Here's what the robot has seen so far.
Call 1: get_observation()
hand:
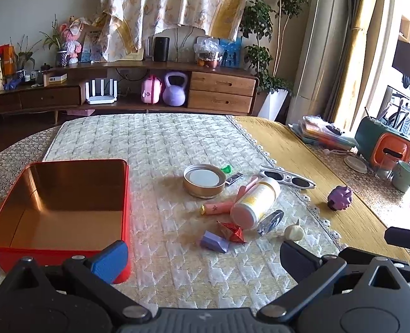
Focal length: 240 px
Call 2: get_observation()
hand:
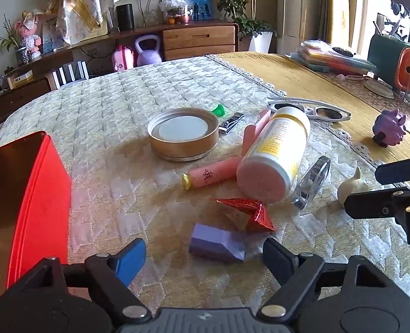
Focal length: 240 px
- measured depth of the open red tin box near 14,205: 7.6 in.
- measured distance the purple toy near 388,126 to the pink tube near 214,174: 9.3 in.
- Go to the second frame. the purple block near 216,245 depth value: 5.7 in.
